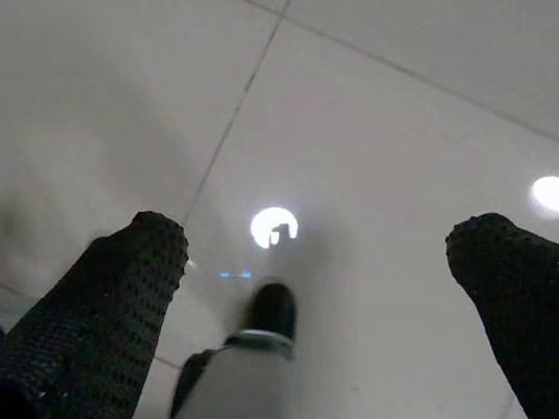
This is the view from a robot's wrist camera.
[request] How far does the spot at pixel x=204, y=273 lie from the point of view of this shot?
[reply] About 66 cm.
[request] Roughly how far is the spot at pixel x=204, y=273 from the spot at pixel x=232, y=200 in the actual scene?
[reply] About 12 cm.
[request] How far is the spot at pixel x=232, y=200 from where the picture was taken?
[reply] About 66 cm.
